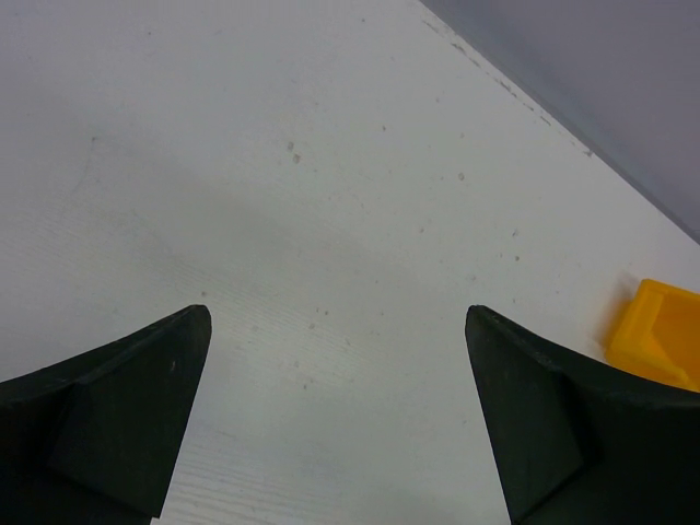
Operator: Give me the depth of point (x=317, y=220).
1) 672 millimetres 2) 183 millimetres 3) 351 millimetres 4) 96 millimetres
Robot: 3
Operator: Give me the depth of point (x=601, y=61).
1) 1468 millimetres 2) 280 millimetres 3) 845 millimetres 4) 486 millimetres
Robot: 4
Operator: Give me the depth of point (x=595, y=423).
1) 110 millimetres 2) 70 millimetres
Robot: 2
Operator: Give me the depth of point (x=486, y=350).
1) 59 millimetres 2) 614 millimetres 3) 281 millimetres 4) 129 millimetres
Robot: 4
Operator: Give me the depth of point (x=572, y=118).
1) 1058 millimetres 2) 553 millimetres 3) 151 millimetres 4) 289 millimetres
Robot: 2
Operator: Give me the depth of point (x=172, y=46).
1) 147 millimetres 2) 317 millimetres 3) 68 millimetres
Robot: 2
